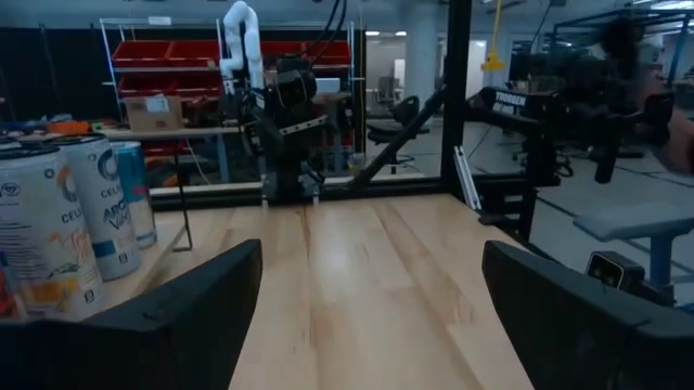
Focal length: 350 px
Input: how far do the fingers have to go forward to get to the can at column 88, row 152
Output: about 23.9 cm
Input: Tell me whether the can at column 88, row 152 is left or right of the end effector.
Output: left
